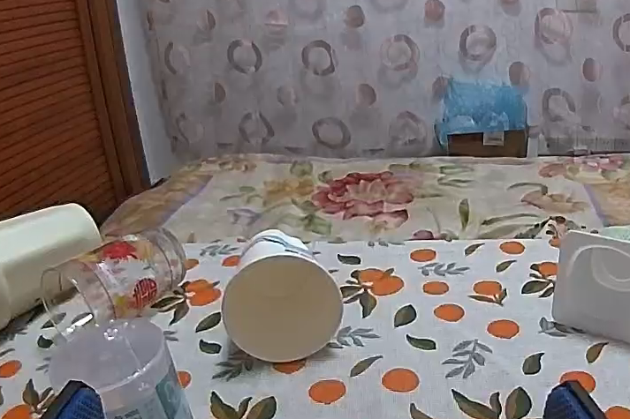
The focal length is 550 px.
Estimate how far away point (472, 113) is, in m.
2.02
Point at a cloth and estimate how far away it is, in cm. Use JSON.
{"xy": [235, 197], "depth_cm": 136.7}
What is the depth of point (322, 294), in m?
0.32
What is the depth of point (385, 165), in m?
1.51
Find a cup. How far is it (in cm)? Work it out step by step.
Pixel: (279, 296)
Endpoints: (256, 358), (311, 251)
Size in pixels = sqrt((311 - 256)**2 + (358 - 251)**2) = 120 px
Physical size ~ 7.4 cm
Distance = focal length * physical size / size in pixels = 550 * 7.4 / 120 = 33.9 cm
